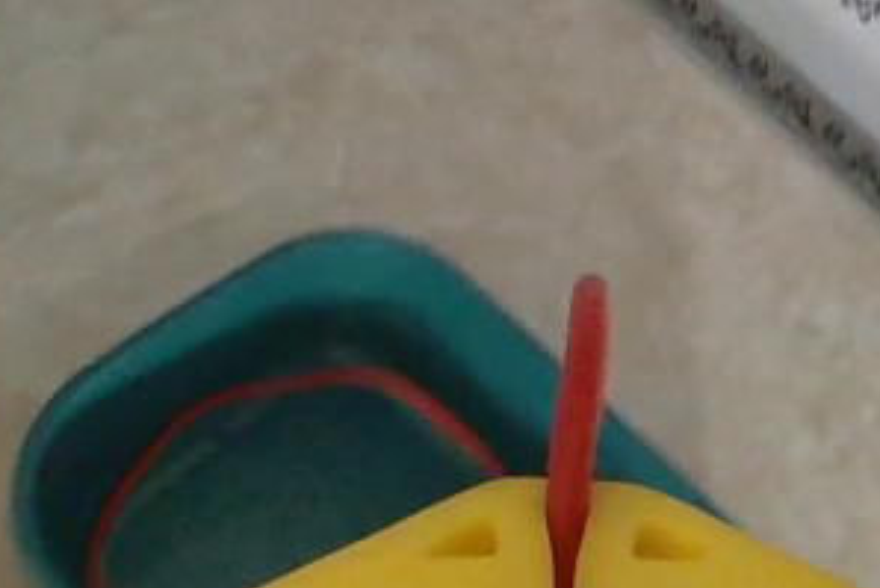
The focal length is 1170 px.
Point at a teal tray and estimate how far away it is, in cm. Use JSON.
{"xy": [267, 486], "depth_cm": 40.0}
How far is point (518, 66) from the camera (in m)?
0.58
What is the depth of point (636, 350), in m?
0.49
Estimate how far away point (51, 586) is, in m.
0.30
